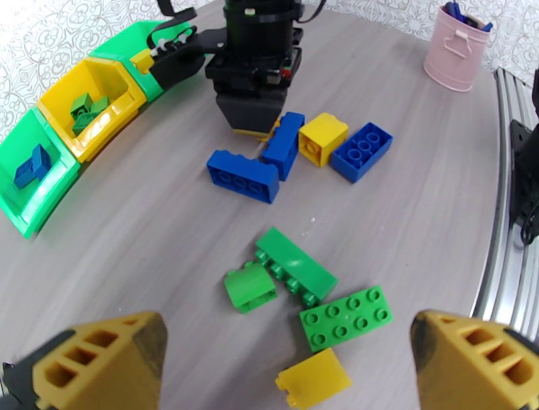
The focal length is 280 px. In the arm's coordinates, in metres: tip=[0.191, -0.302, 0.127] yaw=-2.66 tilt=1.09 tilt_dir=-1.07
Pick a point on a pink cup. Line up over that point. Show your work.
Pink cup: at (457, 47)
Going straight down, the gripper lands at: (290, 350)
Gap right in the picture ≈ 0.246 m
Gap up in the picture ≈ 0.323 m
Picture right, in the arm's axes = (cos(yaw), sin(yaw)) = (cos(-2.66), sin(-2.66)) = (-0.886, -0.463)
Picture up, in the arm's axes = (-sin(yaw), cos(yaw)) = (0.463, -0.886)
Move = gap right × picture right + gap up × picture up = 0.246 × (-0.886, -0.463) + 0.323 × (0.463, -0.886) = (-0.068, -0.400) m
Goal = tip + move = (0.191, -0.302) + (-0.068, -0.400) = (0.123, -0.702) m
Distance to move = √((-0.068)² + (-0.400)²) = 0.406 m
Lined up to begin with (within 0.02 m)? 0.406 ≥ 0.02, so no
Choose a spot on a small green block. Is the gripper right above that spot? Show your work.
Small green block: at (332, 324)
Going straight down, the gripper lands at: (290, 350)
Gap right in the picture ≈ 0.030 m
Gap up in the picture ≈ 0.016 m
Picture right, in the arm's axes = (cos(yaw), sin(yaw)) = (cos(-2.66), sin(-2.66)) = (-0.886, -0.463)
Picture up, in the arm's axes = (-sin(yaw), cos(yaw)) = (0.463, -0.886)
Move = gap right × picture right + gap up × picture up = 0.030 × (-0.886, -0.463) + 0.016 × (0.463, -0.886) = (-0.019, -0.028) m
Goal = tip + move = (0.191, -0.302) + (-0.019, -0.028) = (0.172, -0.330) m
Distance to move = √((-0.019)² + (-0.028)²) = 0.034 m
Lined up (within 0.02 m)? 0.034 ≥ 0.02, so no
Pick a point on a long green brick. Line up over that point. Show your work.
Long green brick: at (309, 280)
Going straight down, the gripper lands at: (290, 350)
Gap right in the picture ≈ 0.014 m
Gap up in the picture ≈ 0.047 m
Picture right, in the arm's axes = (cos(yaw), sin(yaw)) = (cos(-2.66), sin(-2.66)) = (-0.886, -0.463)
Picture up, in the arm's axes = (-sin(yaw), cos(yaw)) = (0.463, -0.886)
Move = gap right × picture right + gap up × picture up = 0.014 × (-0.886, -0.463) + 0.047 × (0.463, -0.886) = (0.009, -0.048) m
Goal = tip + move = (0.191, -0.302) + (0.009, -0.048) = (0.200, -0.350) m
Distance to move = √(0.009² + (-0.048)²) = 0.049 m
Lined up to begin with (within 0.02 m)? 0.049 ≥ 0.02, so no
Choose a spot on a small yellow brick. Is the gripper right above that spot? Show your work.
Small yellow brick: at (323, 135)
Going straight down, the gripper lands at: (290, 350)
Gap right in the picture ≈ 0.034 m
Gap up in the picture ≈ 0.182 m
Picture right, in the arm's axes = (cos(yaw), sin(yaw)) = (cos(-2.66), sin(-2.66)) = (-0.886, -0.463)
Picture up, in the arm's axes = (-sin(yaw), cos(yaw)) = (0.463, -0.886)
Move = gap right × picture right + gap up × picture up = 0.034 × (-0.886, -0.463) + 0.182 × (0.463, -0.886) = (0.054, -0.177) m
Goal = tip + move = (0.191, -0.302) + (0.054, -0.177) = (0.245, -0.479) m
Distance to move = √(0.054² + (-0.177)²) = 0.185 m
Lined up (within 0.02 m)? 0.185 ≥ 0.02, so no
